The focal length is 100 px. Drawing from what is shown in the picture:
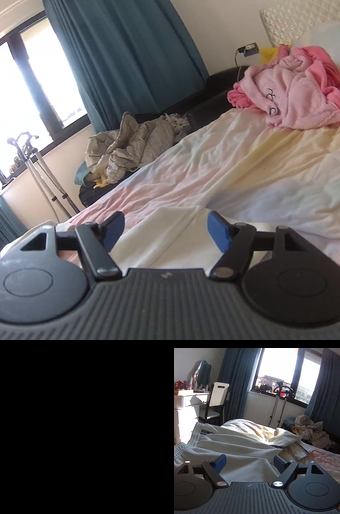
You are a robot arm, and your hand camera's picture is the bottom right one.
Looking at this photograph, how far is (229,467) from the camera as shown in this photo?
0.255m

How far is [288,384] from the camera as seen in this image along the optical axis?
5.621ft

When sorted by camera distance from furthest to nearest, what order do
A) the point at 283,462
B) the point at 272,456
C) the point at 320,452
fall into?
the point at 320,452 > the point at 272,456 > the point at 283,462

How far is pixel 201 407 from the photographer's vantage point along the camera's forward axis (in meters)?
1.159

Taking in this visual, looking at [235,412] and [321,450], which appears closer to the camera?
[321,450]

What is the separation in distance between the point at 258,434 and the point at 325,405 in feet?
5.343

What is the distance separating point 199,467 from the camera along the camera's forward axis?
8.1 centimetres

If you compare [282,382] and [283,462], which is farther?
[282,382]

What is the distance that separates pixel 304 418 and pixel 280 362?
124.3 cm

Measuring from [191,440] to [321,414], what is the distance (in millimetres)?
1938

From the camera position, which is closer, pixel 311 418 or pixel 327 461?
pixel 327 461

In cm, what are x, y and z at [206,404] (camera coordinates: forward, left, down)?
(109.1, 64.6, -34.5)

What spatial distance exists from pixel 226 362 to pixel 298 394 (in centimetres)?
160.2

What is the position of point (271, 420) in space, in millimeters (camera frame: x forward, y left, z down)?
(1664, -261, -189)

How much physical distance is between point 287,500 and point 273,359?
218.8 cm

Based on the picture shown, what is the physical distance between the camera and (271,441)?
1.755ft

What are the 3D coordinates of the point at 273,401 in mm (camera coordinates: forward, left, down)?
(1698, -317, -552)

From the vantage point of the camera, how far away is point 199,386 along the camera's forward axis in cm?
122.4

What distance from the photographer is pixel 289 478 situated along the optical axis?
67mm

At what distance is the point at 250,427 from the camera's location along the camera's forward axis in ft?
2.000

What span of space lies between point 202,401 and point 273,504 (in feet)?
4.252

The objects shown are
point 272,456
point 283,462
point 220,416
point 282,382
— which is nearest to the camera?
point 283,462

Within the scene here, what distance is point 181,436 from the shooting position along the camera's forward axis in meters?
0.834
